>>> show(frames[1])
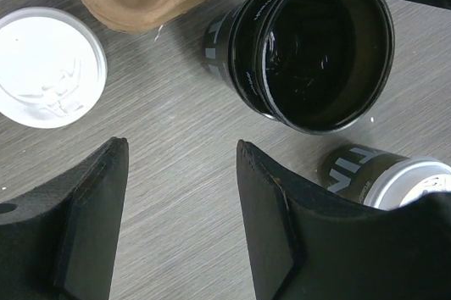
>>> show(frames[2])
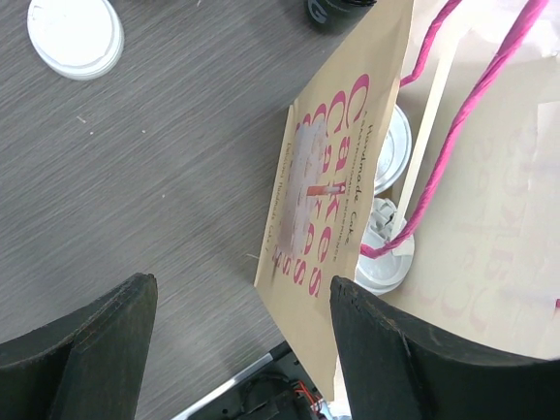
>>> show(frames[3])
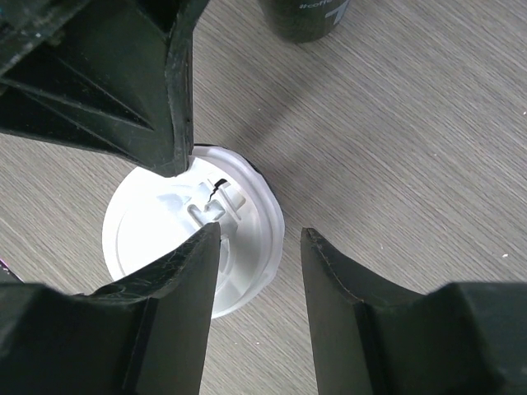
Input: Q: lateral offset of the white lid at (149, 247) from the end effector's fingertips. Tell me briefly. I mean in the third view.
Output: Maybe 54 mm left.
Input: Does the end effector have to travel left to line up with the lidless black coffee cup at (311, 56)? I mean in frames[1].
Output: No
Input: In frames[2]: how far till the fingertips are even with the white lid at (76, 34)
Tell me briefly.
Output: 314 mm ahead.
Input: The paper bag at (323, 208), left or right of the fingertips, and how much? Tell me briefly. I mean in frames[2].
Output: Something like 50 mm right.
